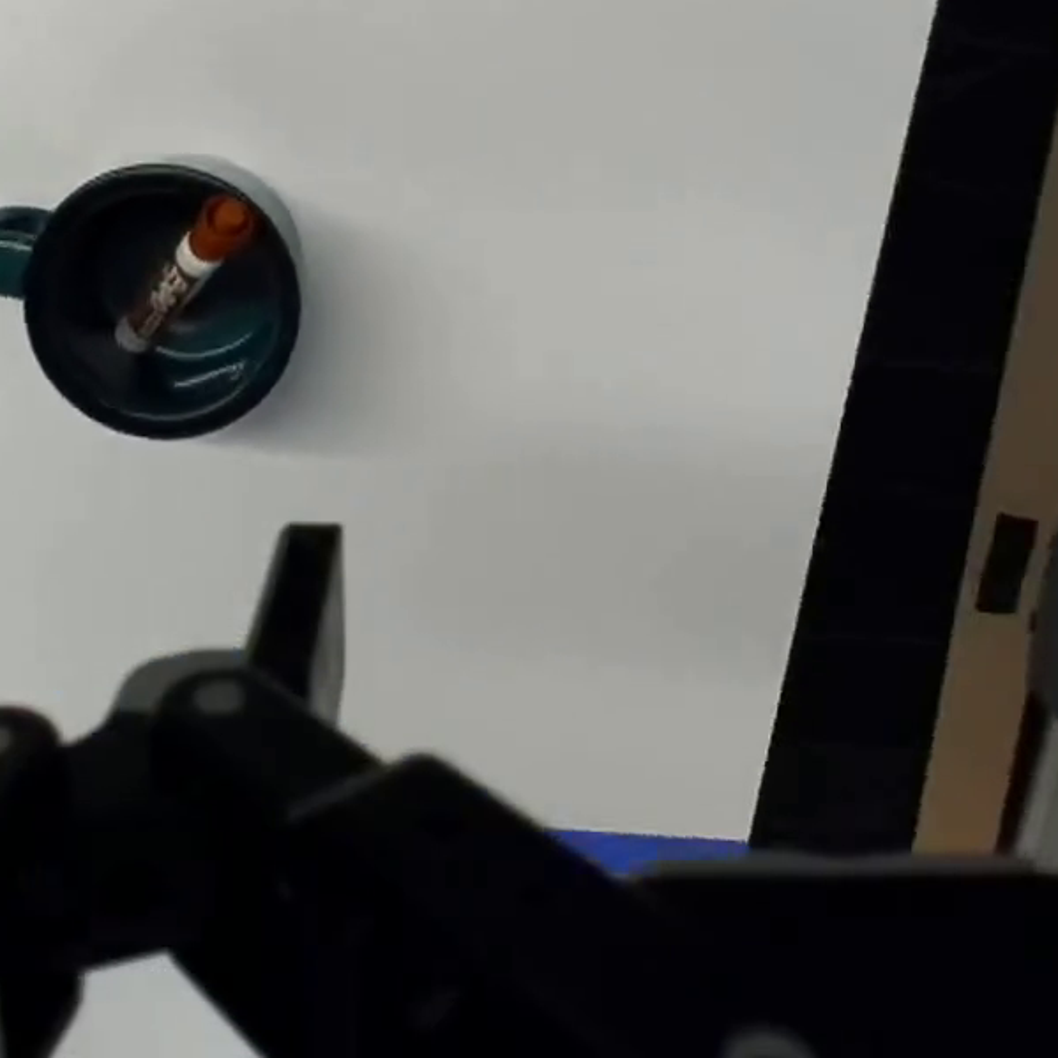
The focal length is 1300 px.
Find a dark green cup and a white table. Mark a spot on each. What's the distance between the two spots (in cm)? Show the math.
Dark green cup: pixel (223, 355), depth ≈ 55.8 cm
White table: pixel (573, 193), depth ≈ 57.6 cm
Offset across the image ≈ 16.9 cm
Depth offset = 57.6 - 55.8 = 1.8 cm
Straight-line distance = √(offset across the image² + depth offset²) = √(16.9² + 1.8²) = 17.0 cm
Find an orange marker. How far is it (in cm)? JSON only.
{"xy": [179, 288], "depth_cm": 50.2}
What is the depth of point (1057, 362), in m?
1.403
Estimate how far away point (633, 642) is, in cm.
64.3
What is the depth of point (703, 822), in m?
0.676
